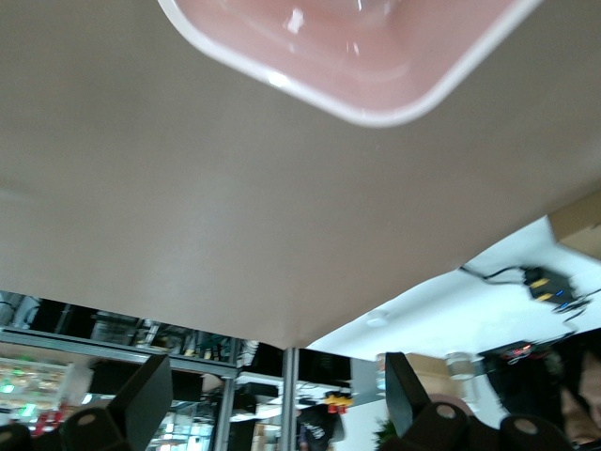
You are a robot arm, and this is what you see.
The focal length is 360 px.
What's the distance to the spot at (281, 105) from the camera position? Maybe 47.4 cm.
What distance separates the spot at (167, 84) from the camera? It's about 45.4 cm away.
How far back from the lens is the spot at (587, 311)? 96.3 cm from the camera.
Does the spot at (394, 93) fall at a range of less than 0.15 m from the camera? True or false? false
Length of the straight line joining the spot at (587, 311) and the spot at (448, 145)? The distance is about 79.1 cm.
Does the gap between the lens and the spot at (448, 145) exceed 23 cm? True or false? true
